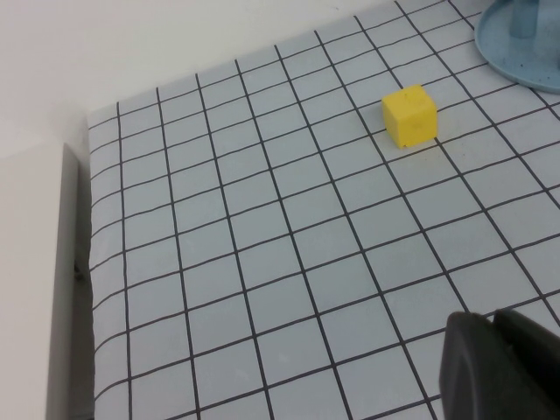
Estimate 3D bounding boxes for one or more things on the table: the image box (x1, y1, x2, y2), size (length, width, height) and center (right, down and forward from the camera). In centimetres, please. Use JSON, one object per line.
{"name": "yellow cube", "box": [382, 85, 438, 148], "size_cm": [4.0, 3.4, 3.9], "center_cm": [11.4, -7.9, 47.3]}

